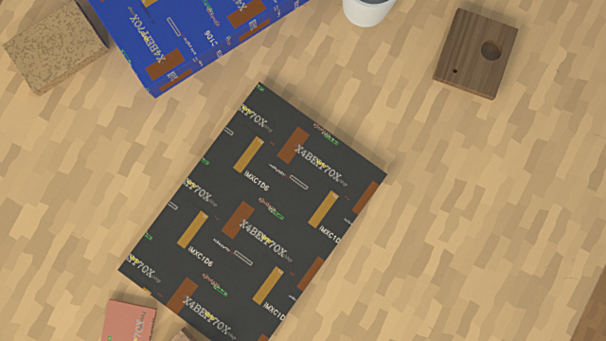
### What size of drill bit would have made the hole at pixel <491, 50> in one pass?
2 cm

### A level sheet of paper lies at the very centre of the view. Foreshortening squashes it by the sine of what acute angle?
84 degrees

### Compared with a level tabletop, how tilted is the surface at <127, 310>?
8 degrees

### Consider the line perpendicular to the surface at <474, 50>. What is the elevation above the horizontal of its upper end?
90 degrees

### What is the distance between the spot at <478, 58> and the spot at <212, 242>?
32 cm

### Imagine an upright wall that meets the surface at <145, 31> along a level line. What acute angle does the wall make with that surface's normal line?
0 degrees

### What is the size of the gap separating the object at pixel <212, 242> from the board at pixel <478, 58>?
11 cm

